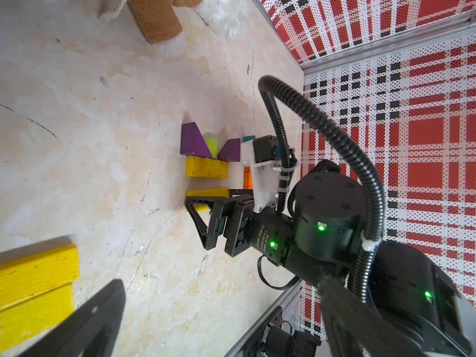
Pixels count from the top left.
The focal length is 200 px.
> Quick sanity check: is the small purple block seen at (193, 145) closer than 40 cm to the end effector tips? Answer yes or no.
Yes
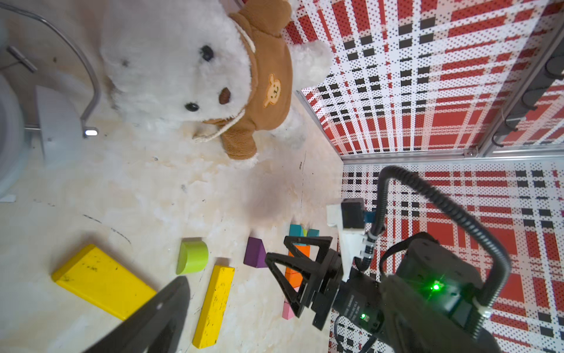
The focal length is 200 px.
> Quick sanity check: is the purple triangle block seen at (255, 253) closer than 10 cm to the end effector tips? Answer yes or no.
No
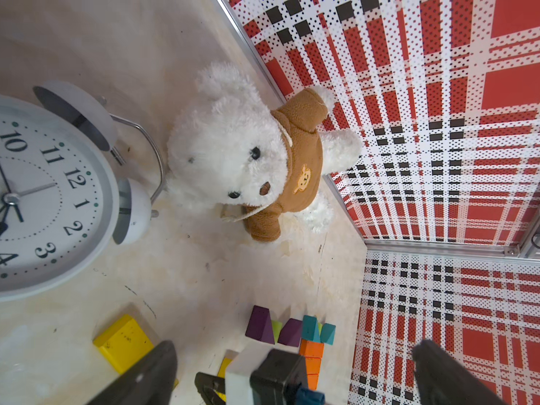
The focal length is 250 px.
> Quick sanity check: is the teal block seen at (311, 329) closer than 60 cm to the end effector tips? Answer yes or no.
Yes
